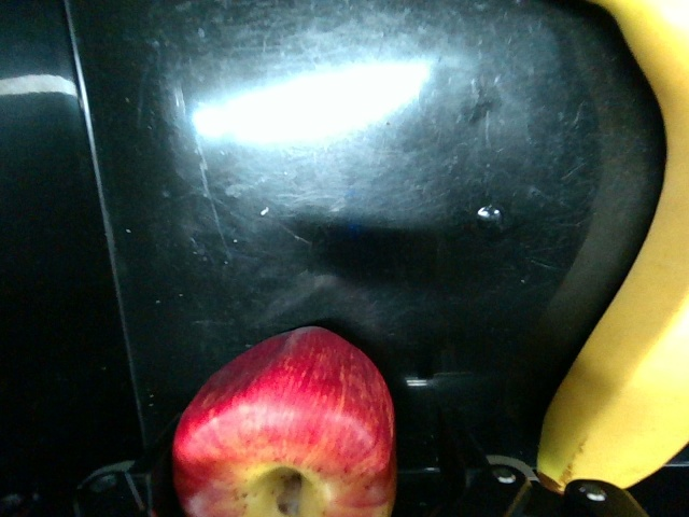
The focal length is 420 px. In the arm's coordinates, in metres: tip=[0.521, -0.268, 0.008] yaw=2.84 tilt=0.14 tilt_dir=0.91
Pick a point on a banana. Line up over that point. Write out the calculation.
Banana: pixel (616, 422)
Where the gripper would land: (321, 421)
Gap right in the picture ≈ 0.100 m
Gap up in the picture ≈ 0.013 m
Picture right, in the arm's axes = (cos(yaw), sin(yaw)) = (cos(2.84), sin(2.84)) = (-0.955, 0.297)
Picture up, in the arm's axes = (-sin(yaw), cos(yaw)) = (-0.297, -0.955)
Move = gap right × picture right + gap up × picture up = 0.100 × (-0.955, 0.297) + 0.013 × (-0.297, -0.955) = (-0.099, 0.017) m
Goal = tip + move = (0.521, -0.268) + (-0.099, 0.017) = (0.422, -0.251) m
Distance to move = √((-0.099)² + 0.017²) = 0.100 m
Already lined up (within 0.02 m)? 0.100 ≥ 0.02, so no
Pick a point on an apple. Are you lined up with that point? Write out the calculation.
Apple: pixel (285, 433)
Where the gripper would land: (321, 421)
Gap right in the picture ≈ -0.004 m
Gap up in the picture ≈ 0.029 m (measured in the arm's xy plane; from this camera angle, the point appears below the landing spot)
Picture right, in the arm's axes = (cos(yaw), sin(yaw)) = (cos(2.84), sin(2.84)) = (-0.955, 0.297)
Picture up, in the arm's axes = (-sin(yaw), cos(yaw)) = (-0.297, -0.955)
Move = gap right × picture right + gap up × picture up = -0.004 × (-0.955, 0.297) + 0.029 × (-0.297, -0.955) = (-0.005, -0.029) m
Goal = tip + move = (0.521, -0.268) + (-0.005, -0.029) = (0.516, -0.297) m
Distance to move = √((-0.005)² + (-0.029)²) = 0.029 m
Lined up (within 0.02 m)? 0.029 ≥ 0.02, so no
